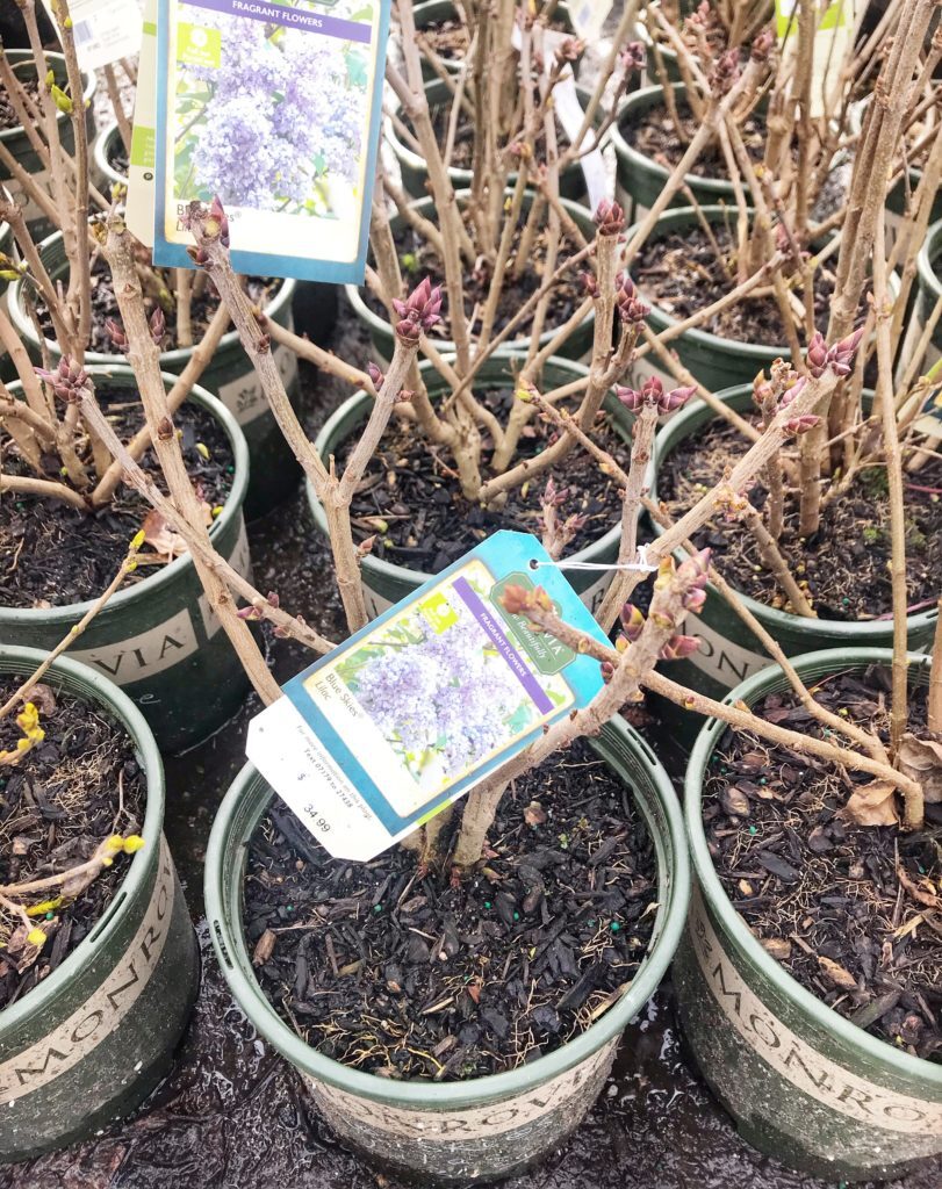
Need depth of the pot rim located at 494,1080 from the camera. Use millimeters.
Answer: 568
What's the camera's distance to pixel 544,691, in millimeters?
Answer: 544
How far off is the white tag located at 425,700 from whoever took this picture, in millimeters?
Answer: 542
